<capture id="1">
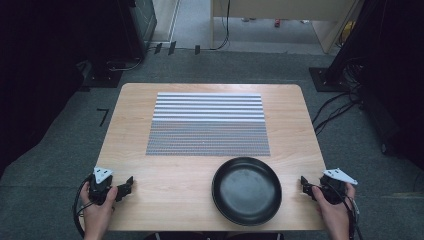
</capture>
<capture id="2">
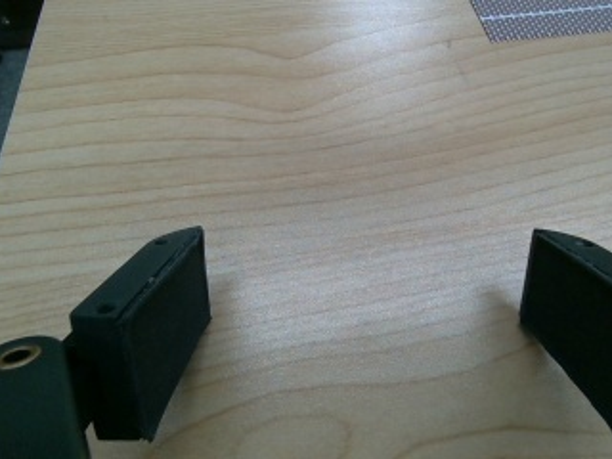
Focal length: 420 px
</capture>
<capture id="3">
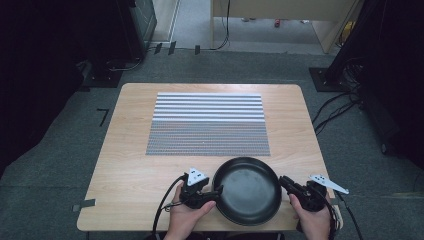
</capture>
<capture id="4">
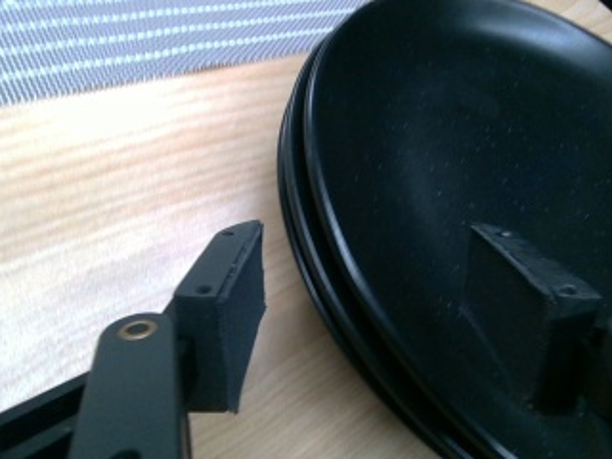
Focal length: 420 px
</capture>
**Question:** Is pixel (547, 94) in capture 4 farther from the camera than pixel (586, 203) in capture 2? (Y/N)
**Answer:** Y

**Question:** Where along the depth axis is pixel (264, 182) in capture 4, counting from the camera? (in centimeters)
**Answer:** 16.4 cm

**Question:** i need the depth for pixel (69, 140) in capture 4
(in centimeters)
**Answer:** 15.1 cm

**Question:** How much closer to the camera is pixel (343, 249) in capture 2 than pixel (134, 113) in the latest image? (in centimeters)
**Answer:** 5.3 cm

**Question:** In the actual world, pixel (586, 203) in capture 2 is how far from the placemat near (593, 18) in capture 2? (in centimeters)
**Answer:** 8.6 cm

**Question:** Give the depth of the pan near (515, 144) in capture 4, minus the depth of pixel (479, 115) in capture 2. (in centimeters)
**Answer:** 5.6 cm

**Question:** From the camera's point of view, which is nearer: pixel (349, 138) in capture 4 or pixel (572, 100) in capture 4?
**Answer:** pixel (349, 138) in capture 4

